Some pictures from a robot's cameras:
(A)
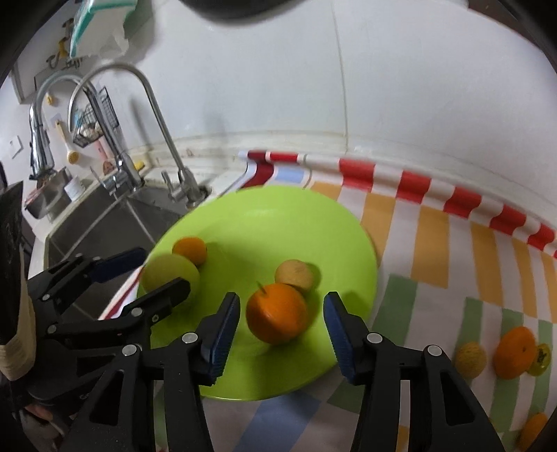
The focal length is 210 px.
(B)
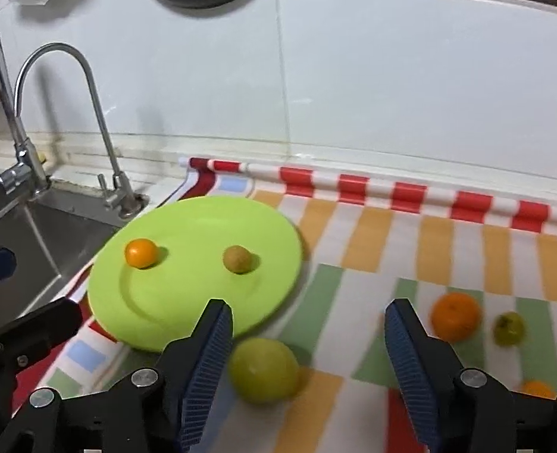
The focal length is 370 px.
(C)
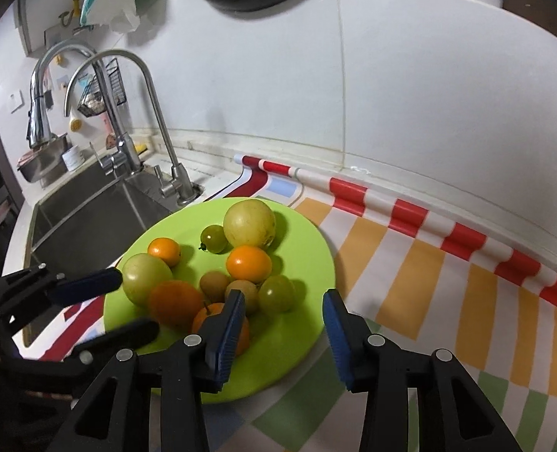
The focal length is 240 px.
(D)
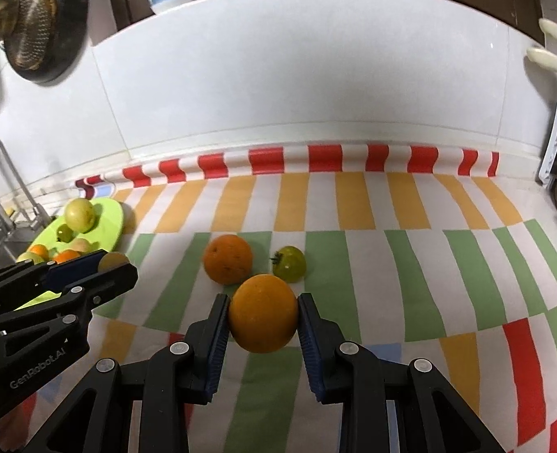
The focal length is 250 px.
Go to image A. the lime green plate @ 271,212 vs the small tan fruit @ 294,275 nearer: The small tan fruit.
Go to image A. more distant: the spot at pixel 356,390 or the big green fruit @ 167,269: The big green fruit @ 167,269.
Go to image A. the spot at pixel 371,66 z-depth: 152 mm.
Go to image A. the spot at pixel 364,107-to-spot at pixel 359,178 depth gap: 48 mm.
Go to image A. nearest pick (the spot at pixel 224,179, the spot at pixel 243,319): The spot at pixel 243,319.
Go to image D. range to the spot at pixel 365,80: 257 mm.
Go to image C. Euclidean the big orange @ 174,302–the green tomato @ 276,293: 74 mm.
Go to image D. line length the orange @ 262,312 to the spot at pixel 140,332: 142 mm.
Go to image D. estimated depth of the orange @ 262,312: 105 mm.
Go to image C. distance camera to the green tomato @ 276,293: 161 mm.
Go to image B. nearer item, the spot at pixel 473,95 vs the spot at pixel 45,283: The spot at pixel 473,95.
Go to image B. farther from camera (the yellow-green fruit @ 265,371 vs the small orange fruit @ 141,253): The small orange fruit.
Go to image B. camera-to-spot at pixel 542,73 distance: 275 mm.
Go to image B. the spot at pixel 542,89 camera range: 284 mm.
